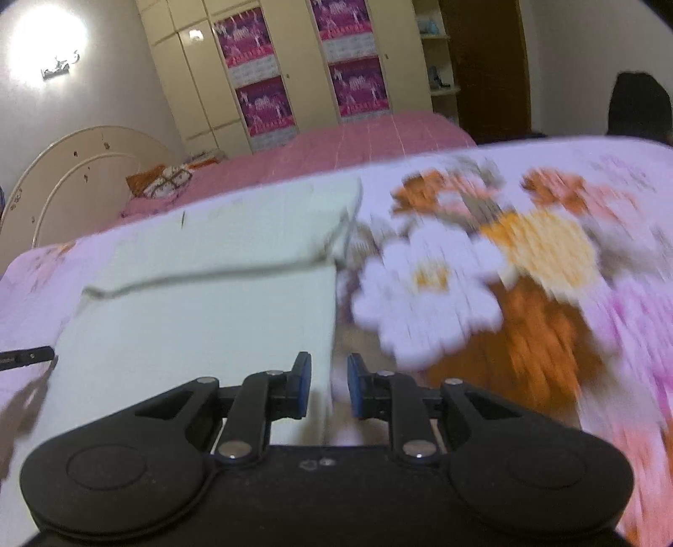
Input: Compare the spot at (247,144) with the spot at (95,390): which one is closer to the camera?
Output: Between the spot at (247,144) and the spot at (95,390), the one closer to the camera is the spot at (95,390).
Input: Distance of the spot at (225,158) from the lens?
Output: The distance from the camera to the spot at (225,158) is 2.39 m.
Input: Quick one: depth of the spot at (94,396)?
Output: The depth of the spot at (94,396) is 0.22 m.
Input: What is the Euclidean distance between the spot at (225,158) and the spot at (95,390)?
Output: The vector from the spot at (225,158) to the spot at (95,390) has a length of 2.56 m.
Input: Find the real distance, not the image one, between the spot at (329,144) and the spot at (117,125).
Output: Straight-line distance, the spot at (329,144) to the spot at (117,125): 1.43 m.
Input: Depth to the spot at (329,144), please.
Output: The spot at (329,144) lies at roughly 1.48 m from the camera.
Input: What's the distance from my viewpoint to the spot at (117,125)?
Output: Looking through the camera, the spot at (117,125) is about 1.50 m away.
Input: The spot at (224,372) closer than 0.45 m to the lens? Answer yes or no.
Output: yes
